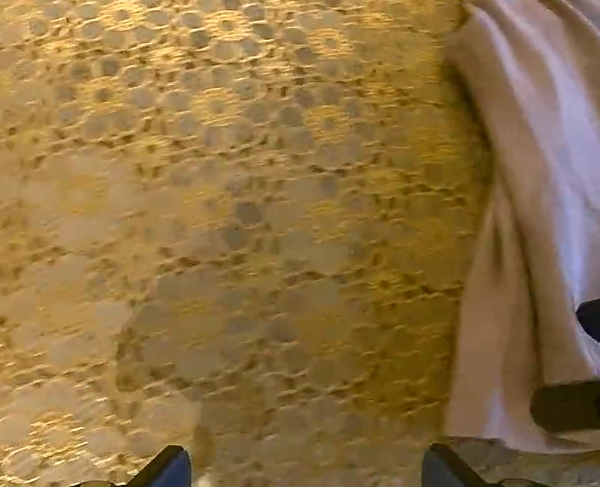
camera-to-pixel (x=314, y=216) distance (centimetres) ... 21.7
Distance (pixel (x=187, y=367), pixel (x=245, y=16)) (centimetres) ... 15.1
depth at pixel (x=523, y=257) (centimetres) ... 22.7
straight-line distance pixel (x=170, y=169) to pixel (x=40, y=25) (centimetres) ... 9.1
Euclidean pixel (x=314, y=216)–pixel (x=523, y=257) (centimetres) ... 9.2
pixel (x=170, y=169) camera distance (centimetres) ... 20.7
measured depth of pixel (x=245, y=16) (centimetres) ... 23.4
